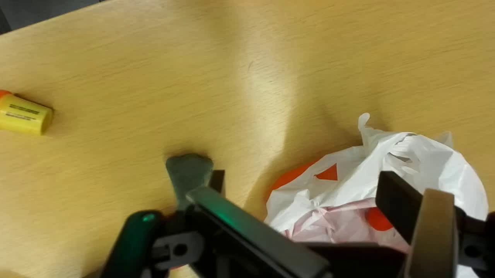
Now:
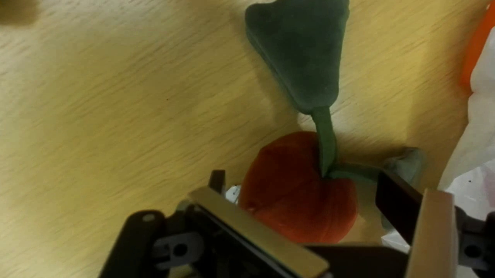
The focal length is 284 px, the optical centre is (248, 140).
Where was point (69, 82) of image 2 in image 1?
[77, 165]
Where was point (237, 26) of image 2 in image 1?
[165, 157]
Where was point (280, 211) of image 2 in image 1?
hidden
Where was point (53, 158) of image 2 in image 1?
[58, 196]
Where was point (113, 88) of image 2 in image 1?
[98, 172]
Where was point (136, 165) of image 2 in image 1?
[100, 207]
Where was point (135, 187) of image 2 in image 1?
[97, 218]
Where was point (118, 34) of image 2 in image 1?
[107, 150]
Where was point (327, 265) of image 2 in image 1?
on the gripper
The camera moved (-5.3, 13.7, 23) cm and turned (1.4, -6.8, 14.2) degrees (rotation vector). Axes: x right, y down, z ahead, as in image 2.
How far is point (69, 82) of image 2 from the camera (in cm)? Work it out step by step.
Same point in image 1: (77, 165)
Lens distortion: small
Without the rotation = (77, 165) rotated by (-1.4, 6.8, -14.2) degrees = (130, 205)
Disparity in y = 205 - 82 = 123 px
Pixels from centre = 205 - 140 = 65 px
Depth = (focal length × move down - pixels from centre × move ahead) / disparity = (284 × 13.7 - 65 × 23) / 123 = (3890.8 - 1495) / 123 = 2395.8 / 123 = 19.5 cm
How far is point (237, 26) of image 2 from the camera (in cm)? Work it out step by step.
Same point in image 1: (165, 157)
Lens distortion: small
Without the rotation = (165, 157) rotated by (-1.4, 6.8, -14.2) degrees = (207, 179)
Disparity in y = 179 - 26 = 153 px
Pixels from centre = 179 - 140 = 39 px
Depth = (focal length × move down - pixels from centre × move ahead) / disparity = (284 × 13.7 - 39 × 23) / 153 = (3890.8 - 897) / 153 = 2993.8 / 153 = 19.6 cm
